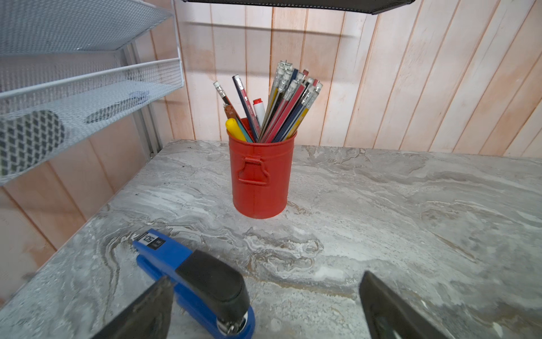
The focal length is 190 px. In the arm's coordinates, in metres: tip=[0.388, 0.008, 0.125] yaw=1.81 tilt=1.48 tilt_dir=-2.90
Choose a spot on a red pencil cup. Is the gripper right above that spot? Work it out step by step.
Red pencil cup: at (260, 163)
Spot straight below the gripper: below the picture
Error right in the picture ≈ -0.006 m
Error up in the picture ≈ 0.144 m
Picture right, in the arm's axes = (cos(yaw), sin(yaw)) = (cos(1.81), sin(1.81)) = (-0.237, 0.972)
Picture up, in the arm's axes = (-sin(yaw), cos(yaw)) = (-0.972, -0.237)
Move = error right * picture right + error up * picture up = -0.006 * (-0.237, 0.972) + 0.144 * (-0.972, -0.237) = (-0.139, -0.040) m
New position = tip + move = (0.388, 0.008) + (-0.139, -0.040) = (0.249, -0.032) m
Length of the move = sqrt((-0.139)^2 + (-0.040)^2) = 0.145 m
Lined up (within 0.02 m)? 0.145 >= 0.02, so no
